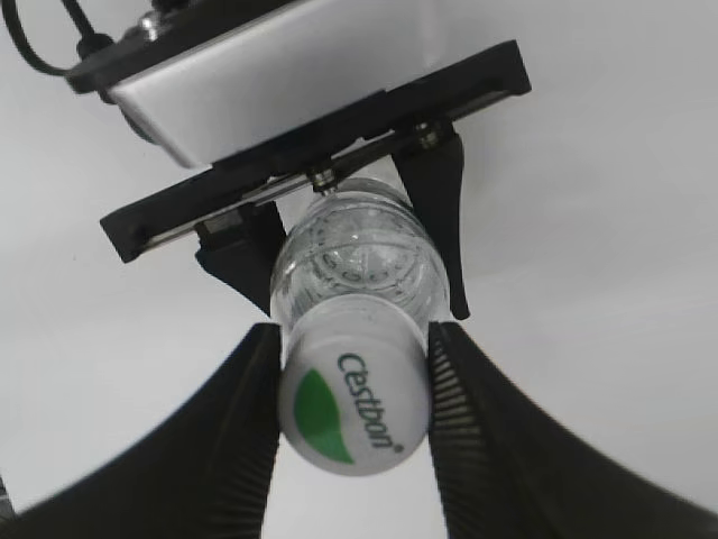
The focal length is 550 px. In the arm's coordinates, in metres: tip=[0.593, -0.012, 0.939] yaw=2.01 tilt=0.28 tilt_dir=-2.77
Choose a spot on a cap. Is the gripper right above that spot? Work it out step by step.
Cap: at (353, 405)
Spot straight below the gripper: (356, 364)
Offset right in the image ≈ 0.000 m
Offset up in the image ≈ -0.003 m
Image right, in the arm's axes = (cos(yaw), sin(yaw)) = (cos(2.01), sin(2.01)) = (-0.425, 0.905)
Image up, in the arm's axes = (-sin(yaw), cos(yaw)) = (-0.905, -0.425)
Move = offset right × image right + offset up × image up = 0.000 × (-0.425, 0.905) + (-0.003) × (-0.905, -0.425) = (0.003, 0.001) m
Goal = tip + move = (0.593, -0.012) + (0.003, 0.001) = (0.596, -0.011) m
Distance to move = √(0.003² + 0.001²) = 0.003 m
Lined up (within 0.02 m)? 0.003 < 0.02, so yes
